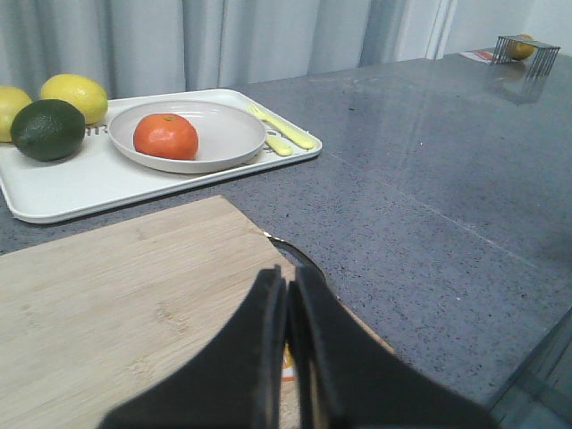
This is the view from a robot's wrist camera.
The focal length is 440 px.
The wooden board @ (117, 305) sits 31.5 cm from the camera.
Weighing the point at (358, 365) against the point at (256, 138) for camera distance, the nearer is the point at (358, 365).
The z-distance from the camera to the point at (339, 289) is 37.5 cm.
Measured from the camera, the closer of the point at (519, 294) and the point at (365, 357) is the point at (365, 357).
